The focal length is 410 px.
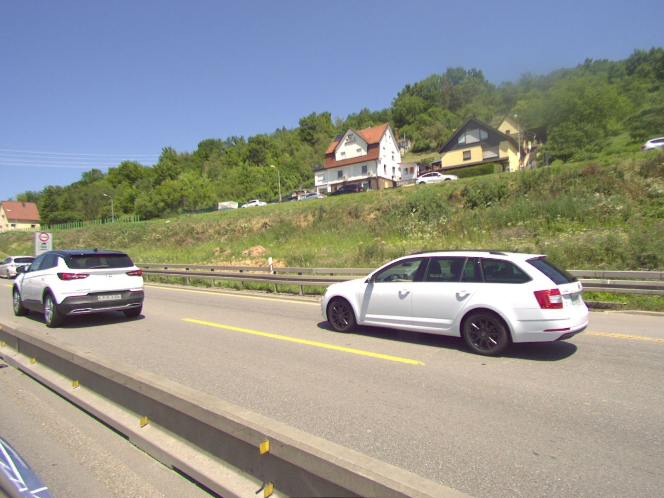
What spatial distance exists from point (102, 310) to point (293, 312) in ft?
14.1

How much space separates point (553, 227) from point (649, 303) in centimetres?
2082

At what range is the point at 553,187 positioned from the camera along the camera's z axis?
2743 cm

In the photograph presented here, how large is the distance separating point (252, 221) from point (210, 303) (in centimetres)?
3669

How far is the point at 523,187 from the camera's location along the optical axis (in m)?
29.0

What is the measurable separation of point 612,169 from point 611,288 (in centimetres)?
2585

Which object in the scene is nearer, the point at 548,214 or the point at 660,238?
the point at 660,238

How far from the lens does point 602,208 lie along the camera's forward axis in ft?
75.5

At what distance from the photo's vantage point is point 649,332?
474cm

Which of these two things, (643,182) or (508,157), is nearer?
(643,182)

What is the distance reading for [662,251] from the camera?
40.9 feet

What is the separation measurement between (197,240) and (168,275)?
142 feet

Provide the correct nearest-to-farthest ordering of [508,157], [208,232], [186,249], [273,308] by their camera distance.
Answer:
[273,308] < [186,249] < [208,232] < [508,157]

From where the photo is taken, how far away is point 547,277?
17.7 ft

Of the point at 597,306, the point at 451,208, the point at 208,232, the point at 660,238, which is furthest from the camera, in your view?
the point at 208,232

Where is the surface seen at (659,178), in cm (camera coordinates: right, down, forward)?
(1921, -404, 2419)

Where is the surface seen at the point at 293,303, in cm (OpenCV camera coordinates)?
(-112, 153, 1206)

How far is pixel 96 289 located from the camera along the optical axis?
7310 millimetres

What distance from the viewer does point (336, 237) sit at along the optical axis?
114 feet

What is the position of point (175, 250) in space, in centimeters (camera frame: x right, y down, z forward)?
(-1849, 20, 4890)

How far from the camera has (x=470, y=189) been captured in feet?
101

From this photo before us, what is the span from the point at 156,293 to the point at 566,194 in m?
26.5

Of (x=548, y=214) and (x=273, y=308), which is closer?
(x=273, y=308)
